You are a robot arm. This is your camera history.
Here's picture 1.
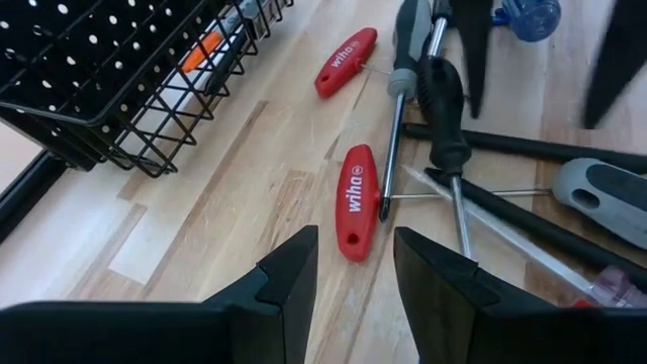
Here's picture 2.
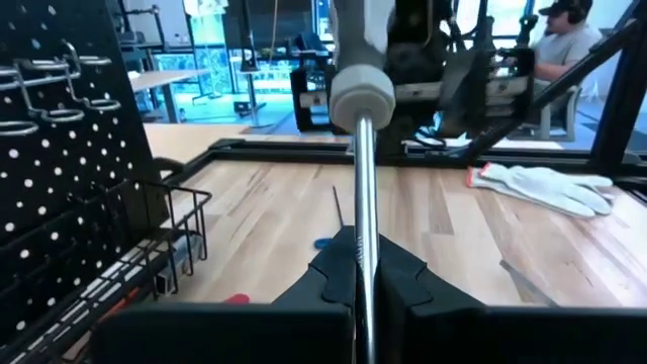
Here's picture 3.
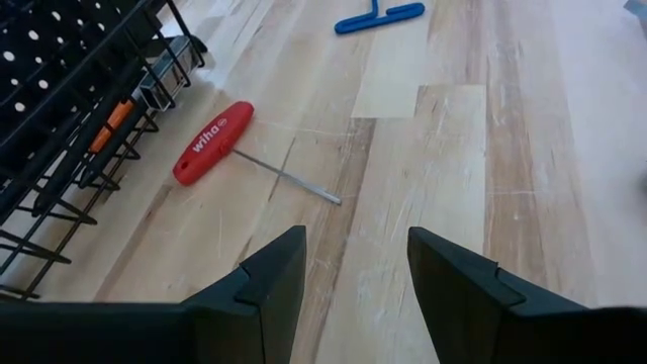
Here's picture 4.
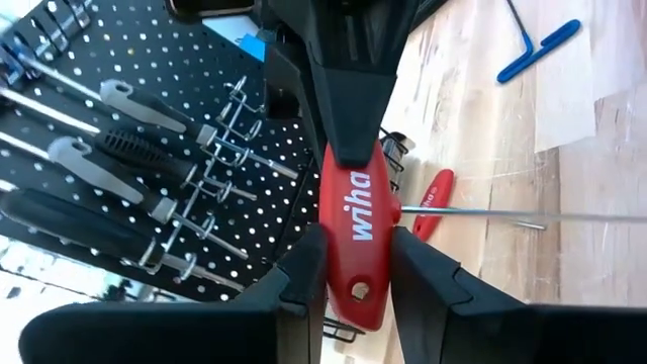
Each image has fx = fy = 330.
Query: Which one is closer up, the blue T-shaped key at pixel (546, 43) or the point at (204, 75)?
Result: The blue T-shaped key at pixel (546, 43)
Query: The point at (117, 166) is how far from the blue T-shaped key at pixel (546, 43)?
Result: 409mm
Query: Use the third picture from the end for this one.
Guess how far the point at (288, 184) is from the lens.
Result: 565mm
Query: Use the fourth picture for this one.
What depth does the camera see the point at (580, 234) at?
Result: 211mm
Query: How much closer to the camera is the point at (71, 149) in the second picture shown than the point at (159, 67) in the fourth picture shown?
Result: 76mm
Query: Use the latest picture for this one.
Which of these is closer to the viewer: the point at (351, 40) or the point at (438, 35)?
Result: The point at (351, 40)
